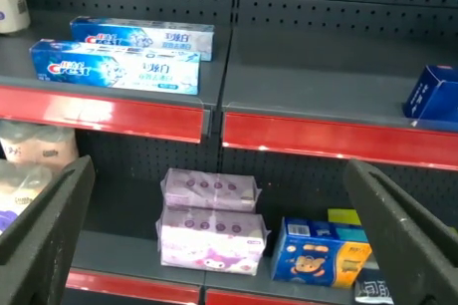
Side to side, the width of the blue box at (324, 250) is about 16.6 centimetres.
